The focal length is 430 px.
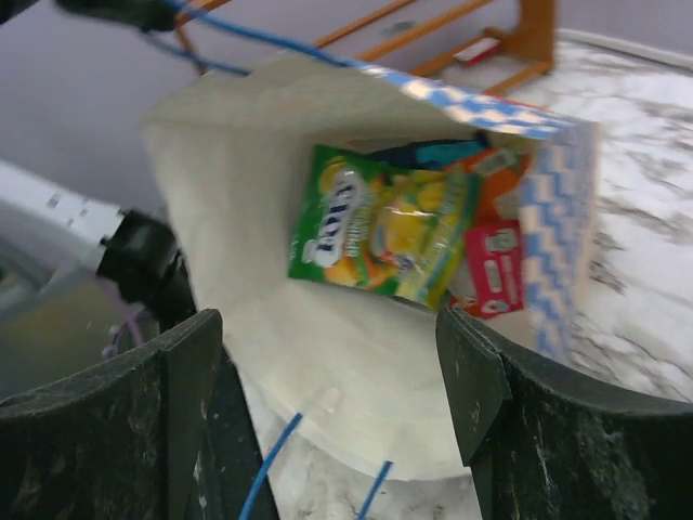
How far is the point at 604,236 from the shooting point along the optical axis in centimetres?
44.4

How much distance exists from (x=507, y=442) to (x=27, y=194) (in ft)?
1.697

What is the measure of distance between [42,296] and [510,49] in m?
0.899

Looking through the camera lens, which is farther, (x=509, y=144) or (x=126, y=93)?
(x=126, y=93)

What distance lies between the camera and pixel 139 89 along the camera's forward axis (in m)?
0.656

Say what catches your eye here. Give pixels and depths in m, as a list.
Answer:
- orange packet (502, 179): 0.393 m
- green-yellow packet (384, 233): 0.410 m

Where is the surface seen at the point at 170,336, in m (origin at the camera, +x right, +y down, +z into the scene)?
(-0.047, 0.020, 0.113)

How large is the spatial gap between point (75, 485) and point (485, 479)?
0.084 metres

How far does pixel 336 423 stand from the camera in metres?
0.305

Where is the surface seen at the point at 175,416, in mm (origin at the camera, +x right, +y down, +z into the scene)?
(-42, 38, 104)

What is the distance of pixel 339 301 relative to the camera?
0.415 metres

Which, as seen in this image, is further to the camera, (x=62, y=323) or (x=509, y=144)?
(x=62, y=323)

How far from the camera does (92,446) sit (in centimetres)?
7.0

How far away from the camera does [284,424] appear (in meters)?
0.422

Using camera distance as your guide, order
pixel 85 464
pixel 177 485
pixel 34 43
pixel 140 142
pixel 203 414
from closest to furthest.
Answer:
pixel 85 464, pixel 177 485, pixel 203 414, pixel 34 43, pixel 140 142

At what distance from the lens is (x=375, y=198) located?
41.6cm

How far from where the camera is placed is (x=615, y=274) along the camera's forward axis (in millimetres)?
412

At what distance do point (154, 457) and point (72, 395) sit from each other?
28 mm
